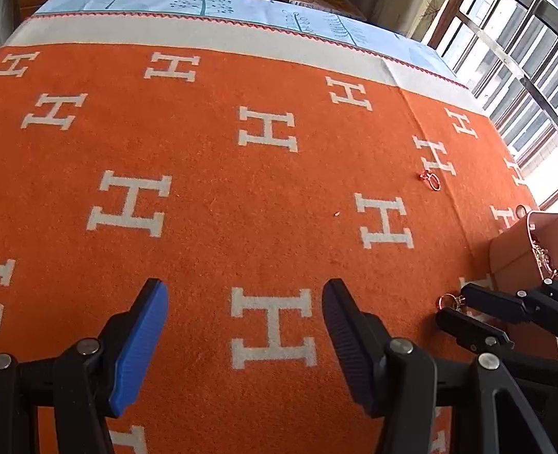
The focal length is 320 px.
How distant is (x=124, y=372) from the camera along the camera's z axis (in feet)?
0.231

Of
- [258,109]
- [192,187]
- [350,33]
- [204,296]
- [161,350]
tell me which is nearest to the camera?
[161,350]

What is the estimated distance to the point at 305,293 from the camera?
181mm

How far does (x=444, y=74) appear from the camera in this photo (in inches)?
16.69

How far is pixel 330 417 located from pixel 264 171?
161mm

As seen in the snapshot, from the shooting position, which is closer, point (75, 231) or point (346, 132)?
point (75, 231)

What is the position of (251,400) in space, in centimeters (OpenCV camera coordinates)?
(-1.2, 8.8, 14.3)

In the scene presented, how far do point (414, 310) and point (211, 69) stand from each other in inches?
10.14

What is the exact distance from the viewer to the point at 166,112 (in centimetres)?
21.9

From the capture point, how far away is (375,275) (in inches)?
7.84

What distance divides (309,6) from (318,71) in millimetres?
534

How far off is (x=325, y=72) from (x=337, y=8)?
600mm

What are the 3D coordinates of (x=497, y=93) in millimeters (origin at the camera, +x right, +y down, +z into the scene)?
(585, -324, 632)

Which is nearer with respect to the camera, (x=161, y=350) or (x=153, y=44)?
(x=161, y=350)

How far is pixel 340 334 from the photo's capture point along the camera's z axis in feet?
0.322

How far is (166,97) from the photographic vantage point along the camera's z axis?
0.743 feet

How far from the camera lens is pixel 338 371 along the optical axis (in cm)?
16.2
